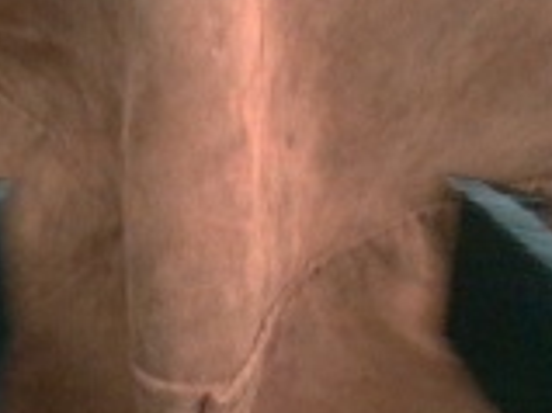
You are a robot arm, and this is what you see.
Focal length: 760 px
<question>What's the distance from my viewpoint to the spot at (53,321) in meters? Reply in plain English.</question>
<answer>Approximately 0.093 m.</answer>
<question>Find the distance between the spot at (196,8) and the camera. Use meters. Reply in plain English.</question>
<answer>Close to 0.080 m.</answer>
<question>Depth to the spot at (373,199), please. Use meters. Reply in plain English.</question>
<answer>That's 0.097 m.</answer>
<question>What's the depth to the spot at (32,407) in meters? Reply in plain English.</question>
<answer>Looks like 0.095 m.</answer>
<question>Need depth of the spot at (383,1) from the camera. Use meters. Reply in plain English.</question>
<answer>The depth is 0.091 m.</answer>
